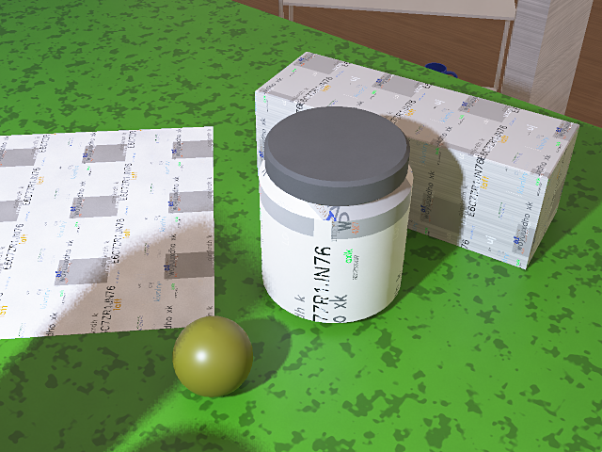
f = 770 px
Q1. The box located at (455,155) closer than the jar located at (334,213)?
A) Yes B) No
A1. B

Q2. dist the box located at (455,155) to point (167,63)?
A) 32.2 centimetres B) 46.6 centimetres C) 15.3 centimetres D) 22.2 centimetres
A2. A

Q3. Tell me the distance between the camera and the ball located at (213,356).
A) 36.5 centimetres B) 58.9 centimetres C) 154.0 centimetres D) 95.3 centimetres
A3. A

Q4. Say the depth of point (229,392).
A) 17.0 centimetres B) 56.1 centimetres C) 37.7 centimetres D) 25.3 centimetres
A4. C

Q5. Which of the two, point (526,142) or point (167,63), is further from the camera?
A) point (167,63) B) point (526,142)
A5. A

